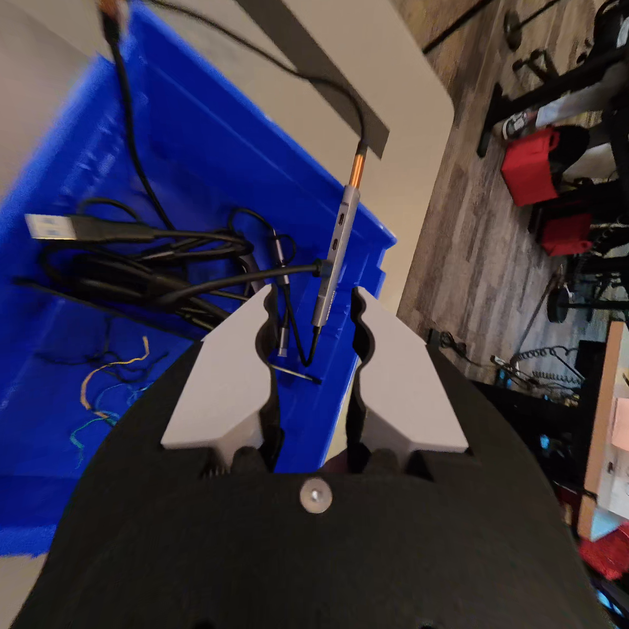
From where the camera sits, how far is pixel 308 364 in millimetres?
232

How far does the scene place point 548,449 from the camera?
2.131m

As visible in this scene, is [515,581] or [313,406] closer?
[515,581]

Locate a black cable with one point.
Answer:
(272, 274)

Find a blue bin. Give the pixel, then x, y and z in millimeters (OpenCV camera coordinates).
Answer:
(190,163), at (-104, -126, 221)

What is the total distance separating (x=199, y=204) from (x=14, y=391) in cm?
19.0

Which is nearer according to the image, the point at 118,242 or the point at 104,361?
the point at 118,242

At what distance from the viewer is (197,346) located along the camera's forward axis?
9.0cm

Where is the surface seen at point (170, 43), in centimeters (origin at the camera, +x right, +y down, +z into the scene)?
(-7.4, -14.0, 13.6)

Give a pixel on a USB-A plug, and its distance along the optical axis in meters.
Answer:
(51, 226), 0.119 meters

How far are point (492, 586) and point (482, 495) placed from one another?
0.63 inches

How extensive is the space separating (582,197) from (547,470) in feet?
6.799

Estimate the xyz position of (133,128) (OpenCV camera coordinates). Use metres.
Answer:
(-0.111, -0.114, 0.161)

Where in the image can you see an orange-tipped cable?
(357,166)

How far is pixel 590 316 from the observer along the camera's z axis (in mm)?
3697

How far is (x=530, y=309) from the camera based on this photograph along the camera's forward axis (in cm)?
248.8

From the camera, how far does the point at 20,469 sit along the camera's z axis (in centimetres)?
18.4

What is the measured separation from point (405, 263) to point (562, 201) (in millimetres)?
2800

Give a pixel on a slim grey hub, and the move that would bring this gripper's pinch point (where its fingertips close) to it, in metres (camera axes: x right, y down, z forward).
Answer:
(335, 252), offset (0.014, -0.029, 0.035)

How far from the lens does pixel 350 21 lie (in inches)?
12.51

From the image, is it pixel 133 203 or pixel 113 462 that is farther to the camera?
pixel 133 203

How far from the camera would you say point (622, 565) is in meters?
1.237
